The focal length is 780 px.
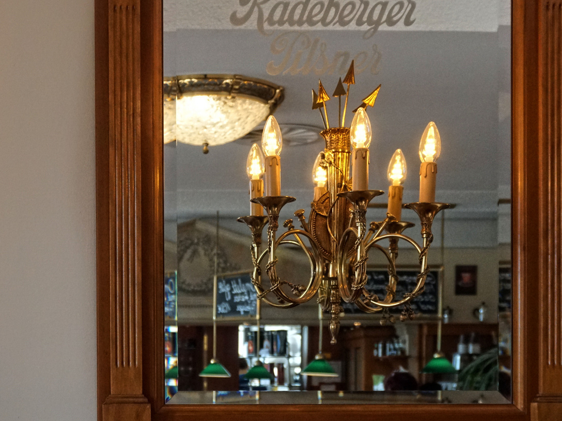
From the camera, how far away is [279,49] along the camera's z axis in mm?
1700

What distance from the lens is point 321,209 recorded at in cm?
166

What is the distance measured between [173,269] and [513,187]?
76 cm

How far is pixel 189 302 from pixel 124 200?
0.26 metres

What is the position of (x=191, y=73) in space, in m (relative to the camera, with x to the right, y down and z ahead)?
(-0.19, -0.30, 1.71)

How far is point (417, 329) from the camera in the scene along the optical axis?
5.44 ft

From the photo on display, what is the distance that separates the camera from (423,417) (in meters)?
1.66

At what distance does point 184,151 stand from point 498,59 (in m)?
0.72

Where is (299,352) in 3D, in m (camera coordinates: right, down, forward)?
(0.04, 0.30, 1.67)

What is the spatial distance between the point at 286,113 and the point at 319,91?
9 centimetres

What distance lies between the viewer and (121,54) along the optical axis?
1691 millimetres

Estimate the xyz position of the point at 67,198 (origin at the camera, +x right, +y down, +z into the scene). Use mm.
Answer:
(-466, -26, 1731)

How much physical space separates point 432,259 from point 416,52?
452 millimetres

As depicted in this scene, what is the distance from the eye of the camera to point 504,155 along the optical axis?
1.67m

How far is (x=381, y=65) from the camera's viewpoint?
5.54 ft

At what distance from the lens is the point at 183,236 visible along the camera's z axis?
66.6 inches

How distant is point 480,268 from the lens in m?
1.66

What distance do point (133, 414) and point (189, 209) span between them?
0.45 metres
